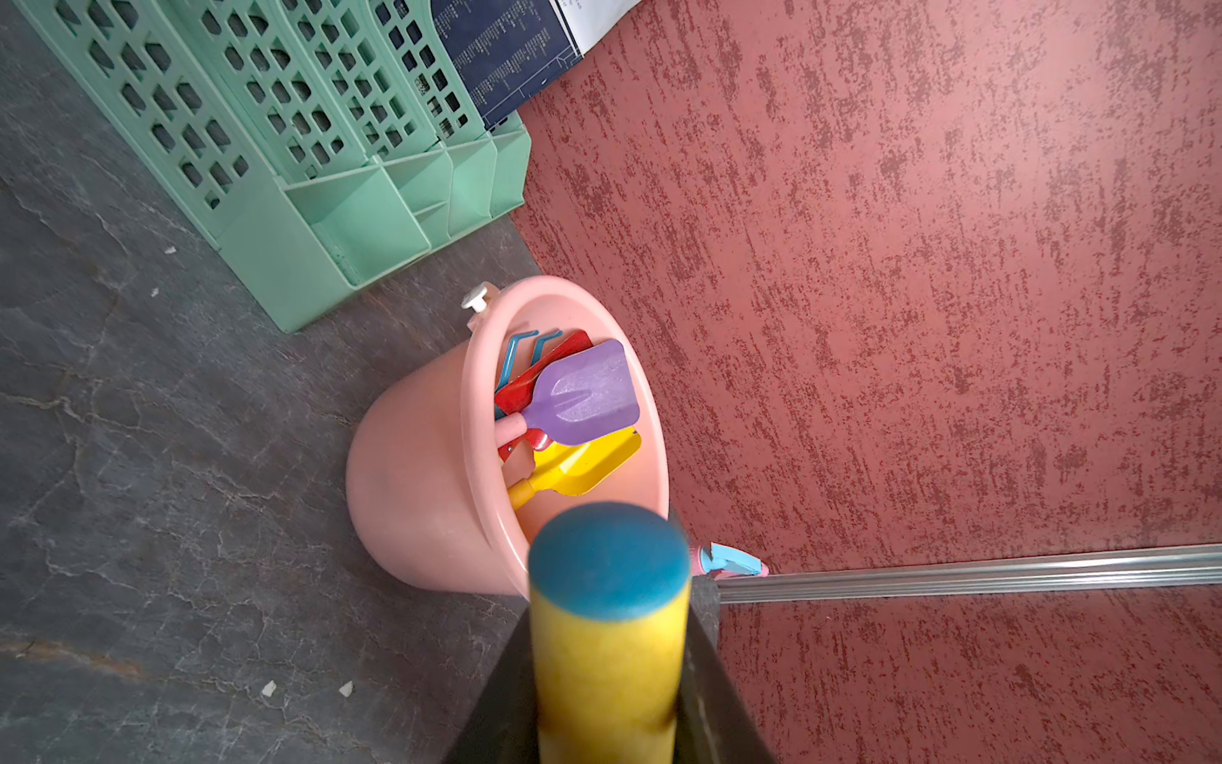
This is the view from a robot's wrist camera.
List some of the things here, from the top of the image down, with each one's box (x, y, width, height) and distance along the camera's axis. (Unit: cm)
green plastic basket: [16, 0, 514, 331]; 32.7 cm
pink bucket: [346, 276, 322, 319]; 24.7 cm
purple toy shovel: [494, 340, 146, 107]; 36.2 cm
yellow toy shovel: [508, 427, 134, 84]; 37.5 cm

